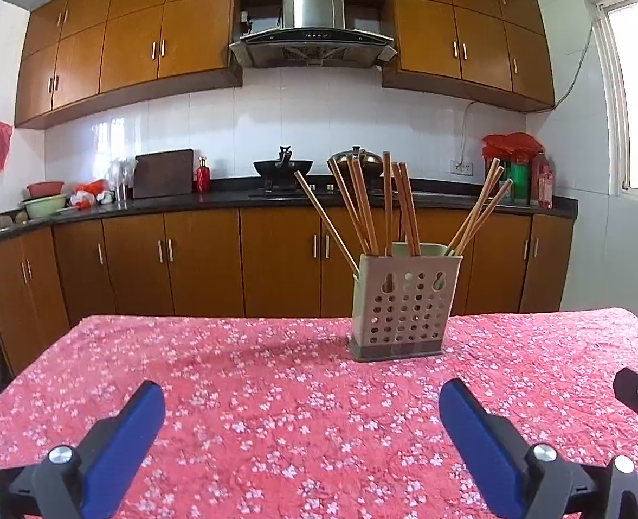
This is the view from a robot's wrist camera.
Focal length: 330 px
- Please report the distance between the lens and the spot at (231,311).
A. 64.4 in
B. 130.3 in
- A
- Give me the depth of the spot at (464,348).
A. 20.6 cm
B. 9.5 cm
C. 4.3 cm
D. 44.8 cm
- D
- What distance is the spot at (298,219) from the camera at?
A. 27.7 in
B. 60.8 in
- B
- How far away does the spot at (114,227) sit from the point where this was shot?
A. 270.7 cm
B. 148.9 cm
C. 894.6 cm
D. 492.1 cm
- B
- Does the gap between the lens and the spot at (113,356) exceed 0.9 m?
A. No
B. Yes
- A
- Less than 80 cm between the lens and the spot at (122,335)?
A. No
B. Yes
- B
